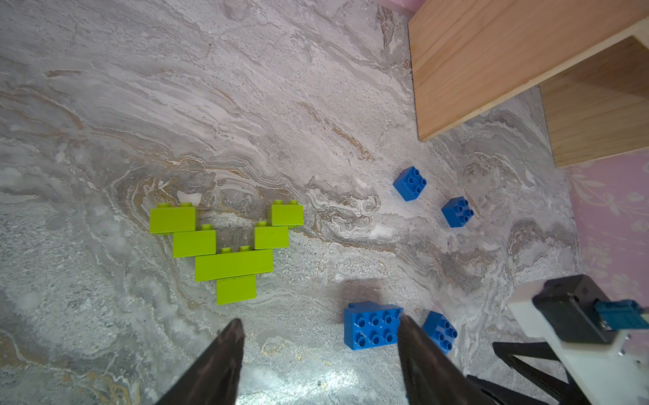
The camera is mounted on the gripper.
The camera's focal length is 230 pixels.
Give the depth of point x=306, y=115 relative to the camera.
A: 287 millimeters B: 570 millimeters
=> A: 287 millimeters
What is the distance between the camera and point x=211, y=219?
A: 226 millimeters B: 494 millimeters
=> A: 226 millimeters
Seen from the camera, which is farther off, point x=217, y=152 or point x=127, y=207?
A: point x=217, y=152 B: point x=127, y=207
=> A: point x=217, y=152
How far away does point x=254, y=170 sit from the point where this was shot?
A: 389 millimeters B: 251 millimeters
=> B: 251 millimeters
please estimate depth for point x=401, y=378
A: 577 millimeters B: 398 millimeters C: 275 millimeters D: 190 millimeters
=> C: 275 millimeters
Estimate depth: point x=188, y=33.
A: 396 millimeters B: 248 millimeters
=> B: 248 millimeters
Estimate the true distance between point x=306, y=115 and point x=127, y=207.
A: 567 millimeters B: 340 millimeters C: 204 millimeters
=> C: 204 millimeters
